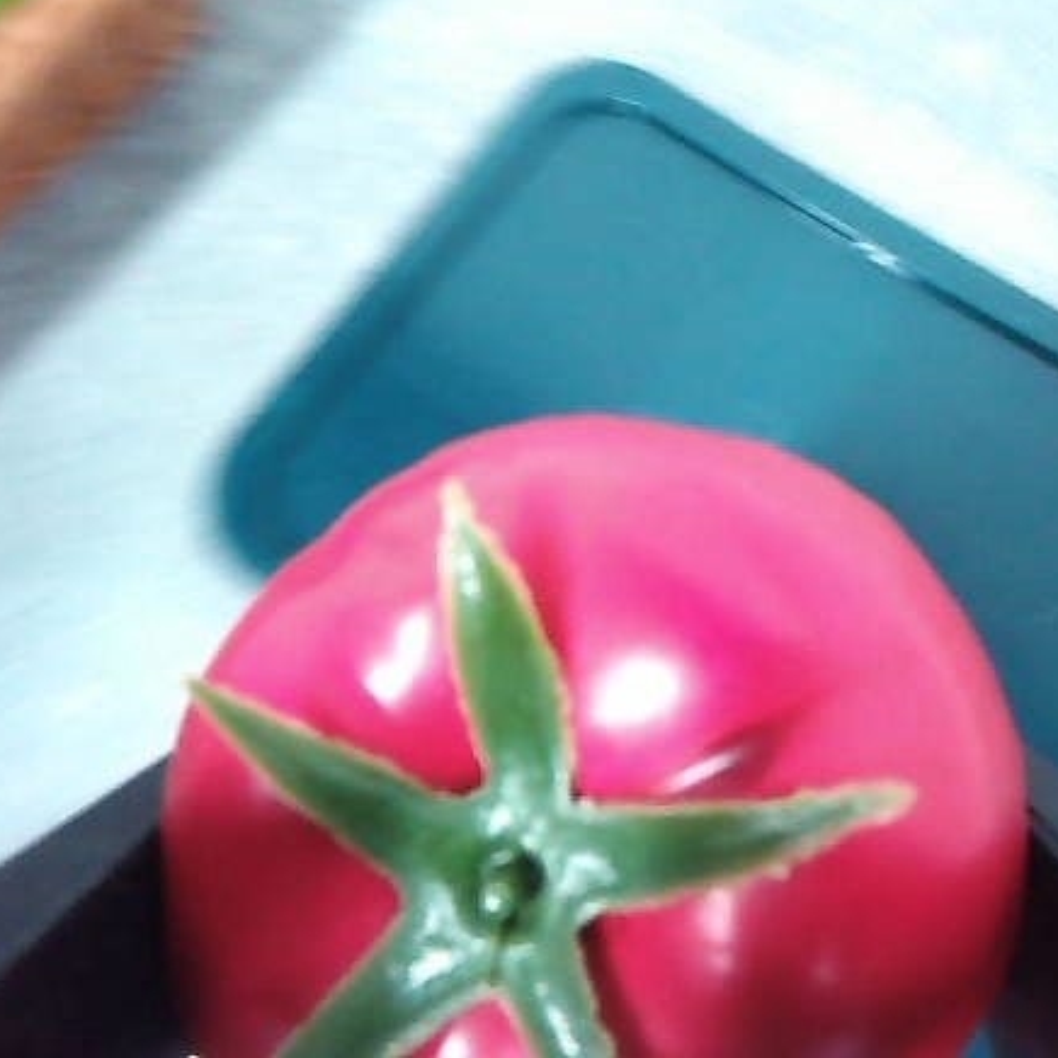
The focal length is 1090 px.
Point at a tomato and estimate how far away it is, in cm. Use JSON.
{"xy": [758, 644], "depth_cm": 8.1}
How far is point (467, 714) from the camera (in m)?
0.079
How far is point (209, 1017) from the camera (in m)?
0.083
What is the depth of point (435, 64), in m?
0.298
